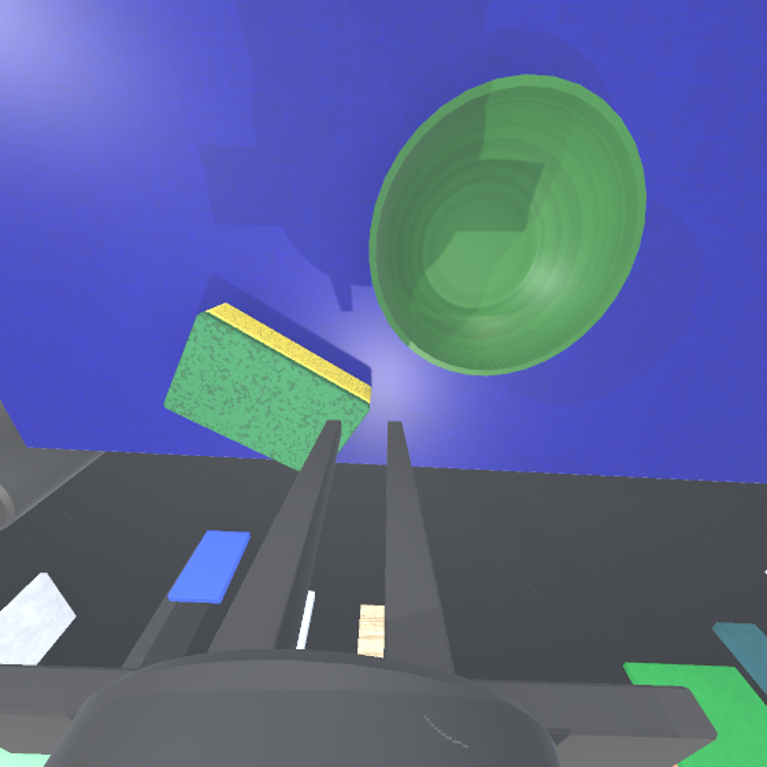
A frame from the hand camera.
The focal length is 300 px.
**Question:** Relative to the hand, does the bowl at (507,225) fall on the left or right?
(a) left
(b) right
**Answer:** b

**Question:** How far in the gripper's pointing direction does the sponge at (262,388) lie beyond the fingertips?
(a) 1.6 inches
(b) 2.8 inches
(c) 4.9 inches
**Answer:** a

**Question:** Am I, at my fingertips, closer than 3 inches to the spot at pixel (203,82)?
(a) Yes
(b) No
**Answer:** b

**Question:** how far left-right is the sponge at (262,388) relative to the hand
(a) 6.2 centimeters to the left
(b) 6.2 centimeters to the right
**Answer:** a

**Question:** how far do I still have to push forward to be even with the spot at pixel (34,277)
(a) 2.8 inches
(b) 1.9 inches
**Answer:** a

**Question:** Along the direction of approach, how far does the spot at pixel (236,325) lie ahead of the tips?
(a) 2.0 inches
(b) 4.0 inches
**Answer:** a

